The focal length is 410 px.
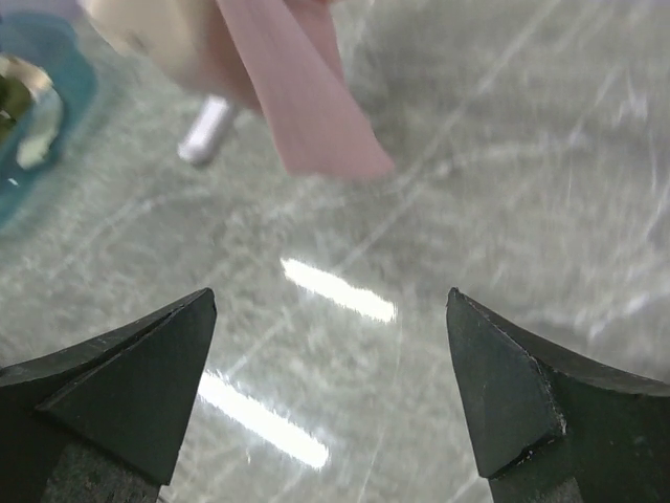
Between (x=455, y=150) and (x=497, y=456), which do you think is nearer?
(x=497, y=456)

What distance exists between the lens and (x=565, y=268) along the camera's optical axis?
1.273 feet

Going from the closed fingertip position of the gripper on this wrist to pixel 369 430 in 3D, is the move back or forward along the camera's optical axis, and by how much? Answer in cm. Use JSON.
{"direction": "forward", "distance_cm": 23.5}

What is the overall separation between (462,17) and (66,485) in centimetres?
59.4

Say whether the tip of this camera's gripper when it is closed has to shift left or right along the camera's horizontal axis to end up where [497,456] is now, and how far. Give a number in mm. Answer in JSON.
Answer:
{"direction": "right", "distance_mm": 44}

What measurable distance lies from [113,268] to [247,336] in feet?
0.718

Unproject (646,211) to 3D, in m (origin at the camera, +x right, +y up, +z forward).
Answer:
(0.289, 0.036, 0.387)

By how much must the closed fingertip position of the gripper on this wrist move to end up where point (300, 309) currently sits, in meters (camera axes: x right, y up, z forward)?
(-0.039, -0.046, 0.293)

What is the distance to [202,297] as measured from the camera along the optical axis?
0.137 metres

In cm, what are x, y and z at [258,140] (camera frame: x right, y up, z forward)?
(-11.0, 14.1, 53.5)

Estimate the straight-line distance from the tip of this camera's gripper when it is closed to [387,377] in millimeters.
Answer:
273

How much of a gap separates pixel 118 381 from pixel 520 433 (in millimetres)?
87

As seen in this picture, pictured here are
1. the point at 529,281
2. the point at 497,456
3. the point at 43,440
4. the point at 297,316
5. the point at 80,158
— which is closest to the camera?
the point at 43,440

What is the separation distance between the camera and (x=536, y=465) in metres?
0.081

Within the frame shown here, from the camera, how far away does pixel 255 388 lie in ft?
1.396

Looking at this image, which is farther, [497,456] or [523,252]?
[523,252]

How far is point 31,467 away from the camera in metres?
0.066

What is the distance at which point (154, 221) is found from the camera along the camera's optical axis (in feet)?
1.753

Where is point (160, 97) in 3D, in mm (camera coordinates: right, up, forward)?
(-273, 227, 611)

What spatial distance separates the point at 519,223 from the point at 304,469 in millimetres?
319

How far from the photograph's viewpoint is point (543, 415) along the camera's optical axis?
0.076m

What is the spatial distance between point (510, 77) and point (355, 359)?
1.195ft

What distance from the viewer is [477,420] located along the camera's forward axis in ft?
0.387

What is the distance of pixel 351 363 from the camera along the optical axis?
410 millimetres

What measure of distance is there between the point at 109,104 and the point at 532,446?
73.5cm

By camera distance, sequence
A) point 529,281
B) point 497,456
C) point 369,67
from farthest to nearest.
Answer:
point 369,67 > point 529,281 > point 497,456
